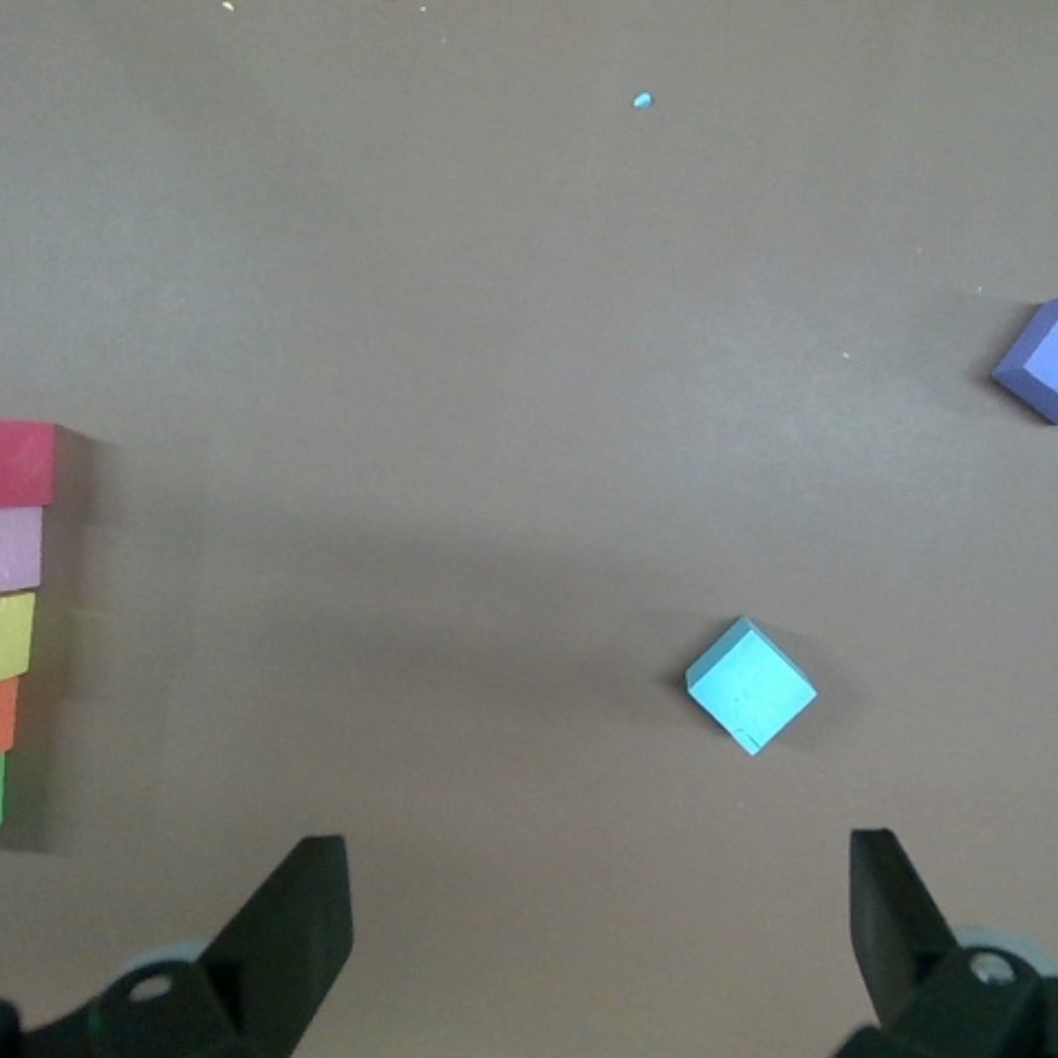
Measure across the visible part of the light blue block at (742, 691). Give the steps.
Real size ≈ 6.0 cm
Edge pixels: (716, 718), (782, 652)
Apparent size = sqrt((782 - 716)^2 + (718 - 652)^2) = 93 px
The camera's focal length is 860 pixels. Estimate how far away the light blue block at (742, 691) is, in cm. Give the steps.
Distance from the camera = focal length * real size / apparent size = 860 * 6.0 / 93 = 55.5 cm
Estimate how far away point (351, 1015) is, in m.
0.635
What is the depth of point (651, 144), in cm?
58.1
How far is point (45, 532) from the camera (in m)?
0.610
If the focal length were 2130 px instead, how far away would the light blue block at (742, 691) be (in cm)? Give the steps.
Distance from the camera = focal length * real size / apparent size = 2130 * 6.0 / 93 = 137.4 cm
